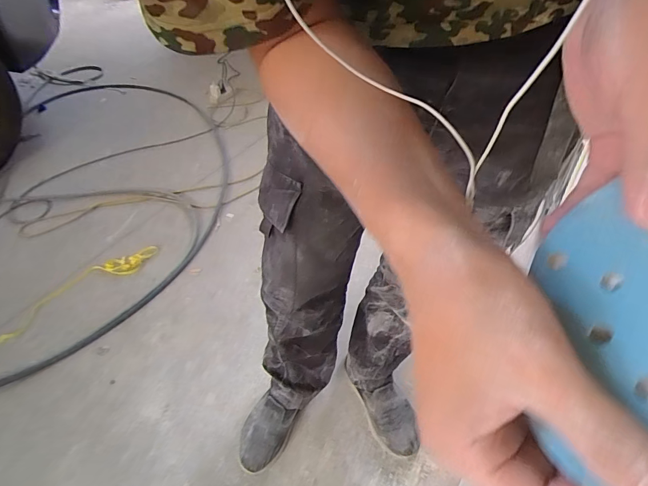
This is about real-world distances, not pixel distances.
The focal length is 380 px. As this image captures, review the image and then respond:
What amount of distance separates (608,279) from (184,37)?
0.307m

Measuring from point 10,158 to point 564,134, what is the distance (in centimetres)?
216.1

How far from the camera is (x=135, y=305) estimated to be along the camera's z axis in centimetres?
108.9

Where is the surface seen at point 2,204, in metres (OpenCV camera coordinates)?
(-1.299, -0.157, 1.523)

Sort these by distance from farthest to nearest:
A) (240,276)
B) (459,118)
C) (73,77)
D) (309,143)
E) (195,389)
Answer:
(73,77) > (240,276) > (195,389) > (459,118) > (309,143)

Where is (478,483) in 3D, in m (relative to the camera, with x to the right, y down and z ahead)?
(0.061, 0.095, 0.150)

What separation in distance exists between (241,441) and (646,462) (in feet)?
2.771

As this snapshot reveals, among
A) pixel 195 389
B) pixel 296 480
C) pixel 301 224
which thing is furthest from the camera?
pixel 195 389

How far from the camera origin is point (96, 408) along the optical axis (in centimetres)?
93.1

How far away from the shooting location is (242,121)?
5.744 ft

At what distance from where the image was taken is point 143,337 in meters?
1.045

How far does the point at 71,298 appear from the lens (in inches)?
45.17

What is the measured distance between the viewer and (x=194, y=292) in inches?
44.77

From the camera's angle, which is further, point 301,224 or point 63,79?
point 63,79

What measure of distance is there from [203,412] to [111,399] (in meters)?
0.245

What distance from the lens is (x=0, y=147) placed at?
1706 millimetres

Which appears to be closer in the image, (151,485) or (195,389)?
(151,485)

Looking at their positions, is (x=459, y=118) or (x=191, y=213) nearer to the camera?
(x=459, y=118)

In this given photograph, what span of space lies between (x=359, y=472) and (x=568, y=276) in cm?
78.5

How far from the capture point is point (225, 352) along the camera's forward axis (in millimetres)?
1014

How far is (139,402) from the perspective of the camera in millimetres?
934

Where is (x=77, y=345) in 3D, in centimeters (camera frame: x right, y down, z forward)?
(-68.1, 28.4, 103.7)

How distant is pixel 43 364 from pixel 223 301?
49.5 centimetres
